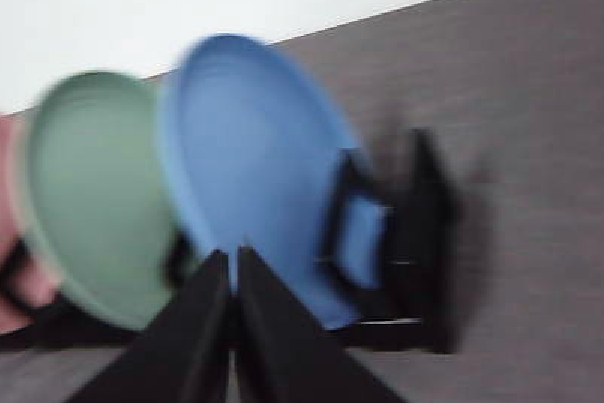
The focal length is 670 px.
Q1. How much farther forward along the gripper's pointing direction is the blue plate at pixel (255,140) than the fingertips? (in inches) No need to be exact. Use a full sentence.
A1. The fingertips would come level with the blue plate at pixel (255,140) after a forward move of 13 inches.

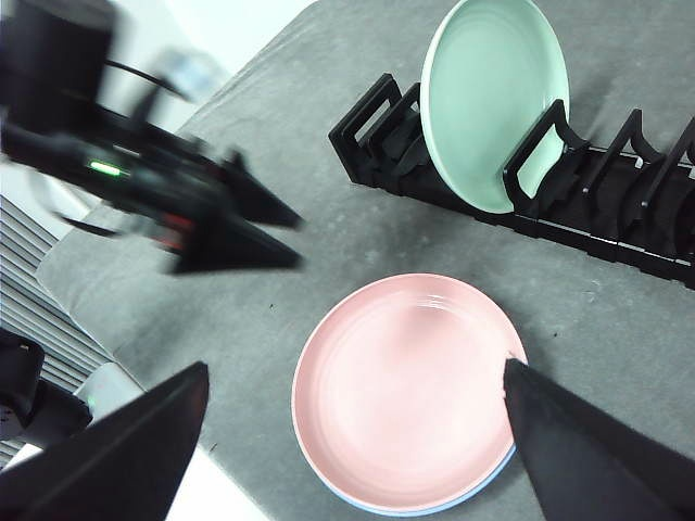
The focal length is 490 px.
Q2. How much farther forward along the gripper's pointing direction is the green plate at pixel (493,75) than the fingertips? (in inches) No need to be exact. Use a full sentence.
A2. The fingertips would come level with the green plate at pixel (493,75) after a forward move of 16 inches.

